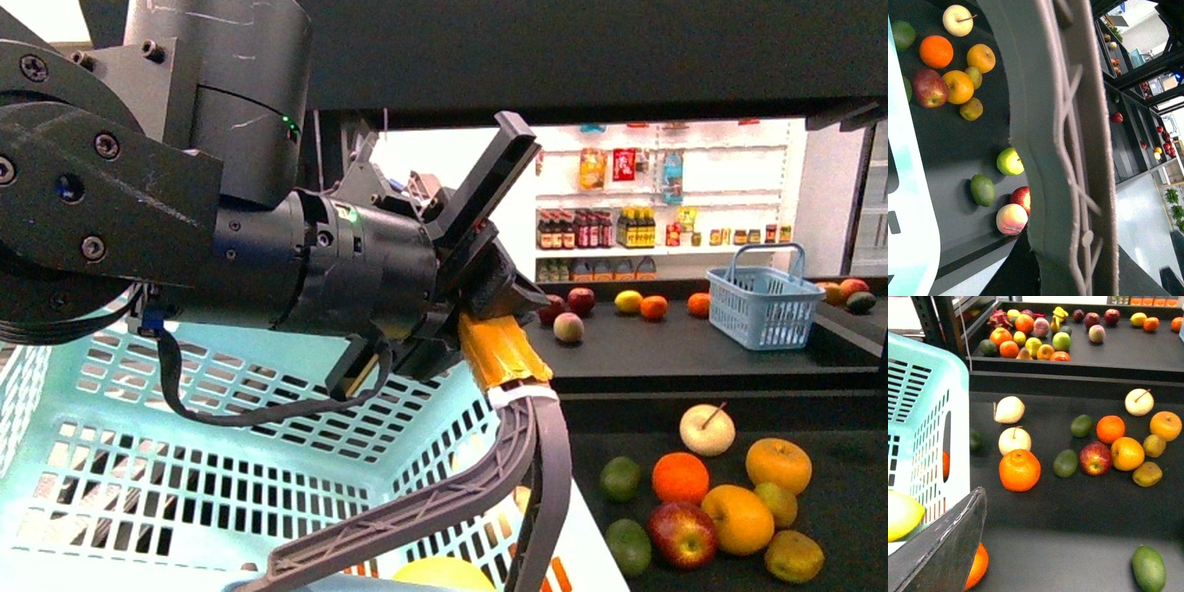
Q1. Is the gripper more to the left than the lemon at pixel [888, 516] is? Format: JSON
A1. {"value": false}

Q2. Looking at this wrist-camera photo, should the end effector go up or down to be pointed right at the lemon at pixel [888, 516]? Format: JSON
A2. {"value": "down"}

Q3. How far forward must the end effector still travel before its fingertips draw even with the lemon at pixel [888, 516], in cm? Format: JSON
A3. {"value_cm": 17.2}

